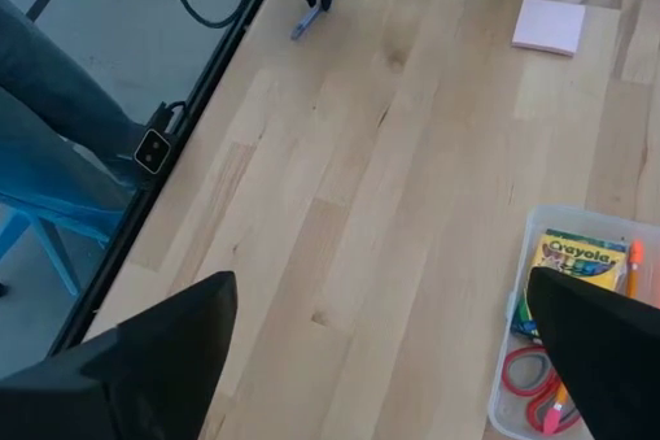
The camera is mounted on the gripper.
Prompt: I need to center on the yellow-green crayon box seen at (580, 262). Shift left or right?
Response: right

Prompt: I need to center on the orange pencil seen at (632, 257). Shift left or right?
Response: right

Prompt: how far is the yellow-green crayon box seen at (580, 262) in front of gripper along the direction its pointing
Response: 24.6 centimeters

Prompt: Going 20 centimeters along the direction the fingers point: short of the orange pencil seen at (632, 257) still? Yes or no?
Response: yes

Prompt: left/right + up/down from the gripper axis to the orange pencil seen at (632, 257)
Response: 26.7 centimeters right, then 12.1 centimeters down

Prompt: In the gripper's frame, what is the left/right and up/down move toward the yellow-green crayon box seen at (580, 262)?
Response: 20.0 centimeters right, then 11.3 centimeters down

